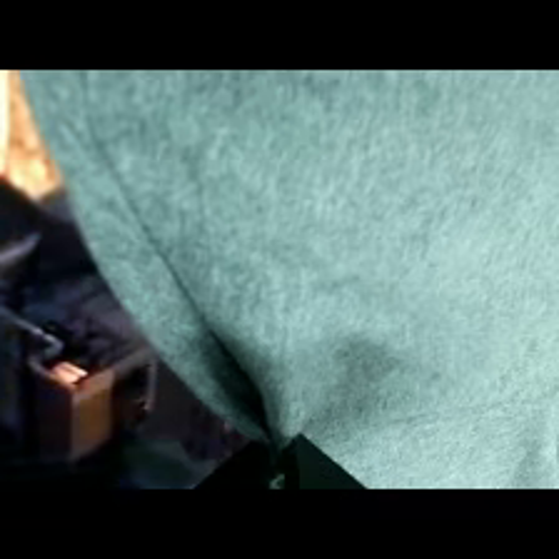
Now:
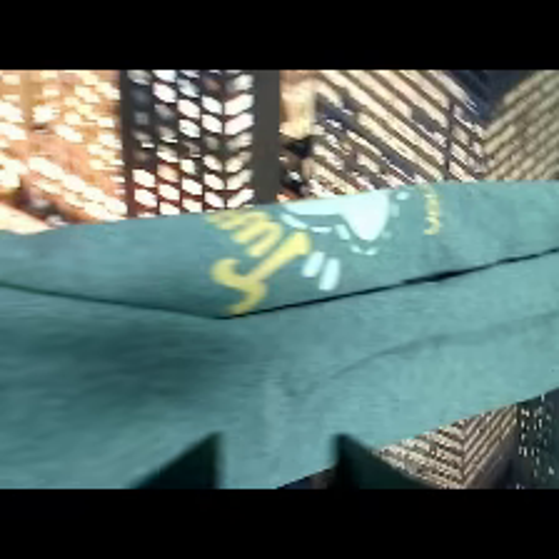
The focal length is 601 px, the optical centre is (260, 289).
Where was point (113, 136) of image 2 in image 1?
out of view
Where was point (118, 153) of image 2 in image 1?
out of view
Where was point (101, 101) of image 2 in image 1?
out of view
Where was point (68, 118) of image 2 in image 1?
out of view
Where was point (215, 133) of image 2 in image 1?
out of view
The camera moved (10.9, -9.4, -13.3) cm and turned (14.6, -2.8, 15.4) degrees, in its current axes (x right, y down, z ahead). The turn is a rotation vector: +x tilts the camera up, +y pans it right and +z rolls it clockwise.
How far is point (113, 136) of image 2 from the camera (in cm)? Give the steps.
In image 1: out of view, so can't triangulate
Depth: about 24.1 cm
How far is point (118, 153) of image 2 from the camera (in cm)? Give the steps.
In image 1: out of view, so can't triangulate
Depth: about 24.3 cm
